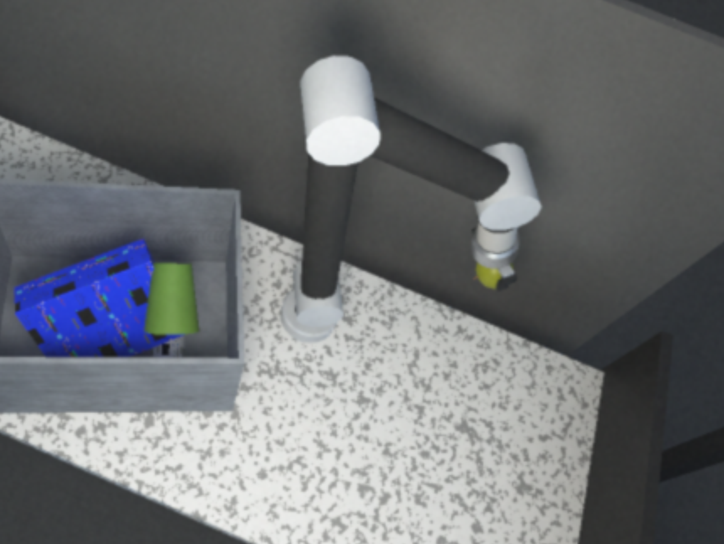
[INFO] measured depth of the box at column 91, row 307: 37.0 inches
[INFO] distance from camera to the cup at column 172, row 300: 36.8 inches
[INFO] point-to-point distance the spot at column 612, row 420–the box at column 91, row 307: 35.7 inches
